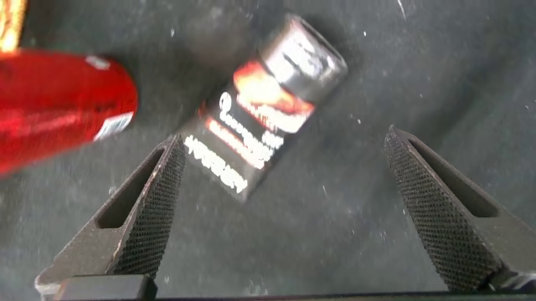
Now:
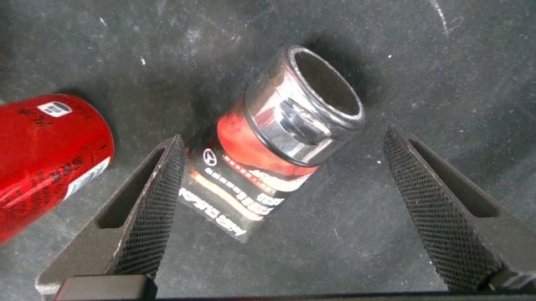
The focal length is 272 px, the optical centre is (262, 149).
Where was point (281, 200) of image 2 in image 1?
[282, 141]
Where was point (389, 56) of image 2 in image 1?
[364, 33]
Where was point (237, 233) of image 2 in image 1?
[238, 189]
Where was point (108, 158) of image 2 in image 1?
[131, 113]
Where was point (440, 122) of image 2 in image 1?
[404, 87]
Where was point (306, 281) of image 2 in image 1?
[297, 241]
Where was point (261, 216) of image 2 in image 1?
[263, 163]
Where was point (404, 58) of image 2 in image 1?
[375, 36]
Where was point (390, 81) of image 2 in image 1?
[366, 53]
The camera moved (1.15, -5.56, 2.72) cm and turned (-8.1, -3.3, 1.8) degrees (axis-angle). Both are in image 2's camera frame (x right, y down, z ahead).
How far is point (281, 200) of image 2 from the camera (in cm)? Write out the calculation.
Same point in image 1: (282, 141)
Lens distortion: small
Corrected for the turn = (282, 141) rotated by (8.1, 3.3, -1.8) degrees = (297, 101)
Parallax in y = 101 - 200 = -99 px
Pixels from centre = 101 - 149 = -48 px
Depth = (focal length × move down - pixels from centre × move ahead) / parallax = (272 × (-5.56) - (-48) × 2.72) / (-99) = (-1512.32 - (-130.56)) / (-99) = -1381.76 / (-99) = 14.0 cm
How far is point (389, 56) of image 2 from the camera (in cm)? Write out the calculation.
Same point in image 1: (364, 33)
Lens distortion: small
Corrected for the turn = (364, 33) rotated by (8.1, 3.3, -1.8) degrees = (386, -23)
Parallax in y = -23 - 56 = -79 px
Pixels from centre = -23 - 149 = -172 px
Depth = (focal length × move down - pixels from centre × move ahead) / parallax = (272 × (-5.56) - (-172) × 2.72) / (-79) = (-1512.32 - (-467.84)) / (-79) = -1044.48 / (-79) = 13.2 cm
